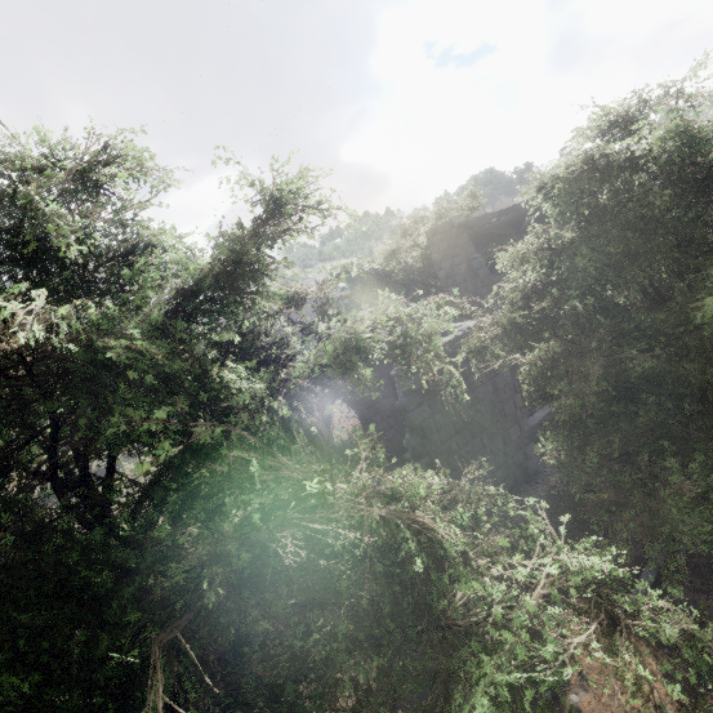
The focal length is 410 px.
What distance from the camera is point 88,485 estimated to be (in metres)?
4.57

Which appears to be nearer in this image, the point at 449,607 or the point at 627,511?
the point at 449,607

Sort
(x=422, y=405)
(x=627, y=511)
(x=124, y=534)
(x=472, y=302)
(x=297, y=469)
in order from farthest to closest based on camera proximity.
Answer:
1. (x=472, y=302)
2. (x=422, y=405)
3. (x=627, y=511)
4. (x=124, y=534)
5. (x=297, y=469)

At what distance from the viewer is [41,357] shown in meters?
2.92

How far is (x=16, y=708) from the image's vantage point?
2460mm

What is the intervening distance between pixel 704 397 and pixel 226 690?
7261mm

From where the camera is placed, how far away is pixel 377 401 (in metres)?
16.9

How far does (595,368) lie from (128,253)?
5493 millimetres

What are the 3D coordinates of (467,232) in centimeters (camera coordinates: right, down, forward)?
(494, -552, 1834)

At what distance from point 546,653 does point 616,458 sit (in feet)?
11.8

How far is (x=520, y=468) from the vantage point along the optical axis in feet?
42.2

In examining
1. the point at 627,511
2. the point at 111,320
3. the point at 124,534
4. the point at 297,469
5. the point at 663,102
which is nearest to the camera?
the point at 297,469

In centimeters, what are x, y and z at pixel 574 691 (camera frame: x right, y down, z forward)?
(352, 541, 687)

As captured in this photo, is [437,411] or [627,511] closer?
[627,511]

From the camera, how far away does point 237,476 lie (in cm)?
260

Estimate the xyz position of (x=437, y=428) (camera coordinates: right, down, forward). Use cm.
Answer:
(215, 191, 1102)

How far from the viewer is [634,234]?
19.3ft

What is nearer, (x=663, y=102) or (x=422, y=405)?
(x=663, y=102)

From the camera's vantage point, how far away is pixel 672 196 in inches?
195

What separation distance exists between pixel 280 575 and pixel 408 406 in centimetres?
802

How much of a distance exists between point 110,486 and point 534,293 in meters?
7.85

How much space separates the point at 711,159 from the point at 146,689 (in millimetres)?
7258

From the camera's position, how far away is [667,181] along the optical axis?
492 centimetres
